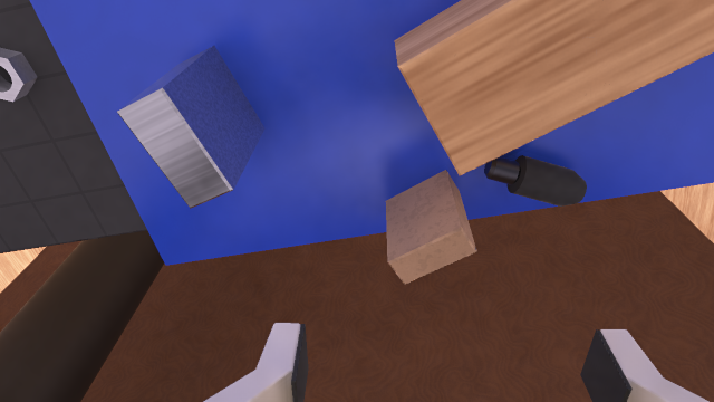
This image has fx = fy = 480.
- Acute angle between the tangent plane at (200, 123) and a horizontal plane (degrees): 90 deg
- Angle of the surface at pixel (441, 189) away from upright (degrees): 0 deg
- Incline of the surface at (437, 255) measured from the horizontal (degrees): 0 deg
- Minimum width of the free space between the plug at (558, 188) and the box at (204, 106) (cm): 10.2 centimeters
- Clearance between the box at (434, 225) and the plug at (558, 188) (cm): 1.5 centimeters
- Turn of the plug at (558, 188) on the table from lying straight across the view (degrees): 16 deg
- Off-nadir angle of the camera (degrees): 31 deg
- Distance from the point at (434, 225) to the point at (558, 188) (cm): 6.1 centimeters
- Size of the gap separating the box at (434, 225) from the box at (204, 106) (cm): 6.8 centimeters
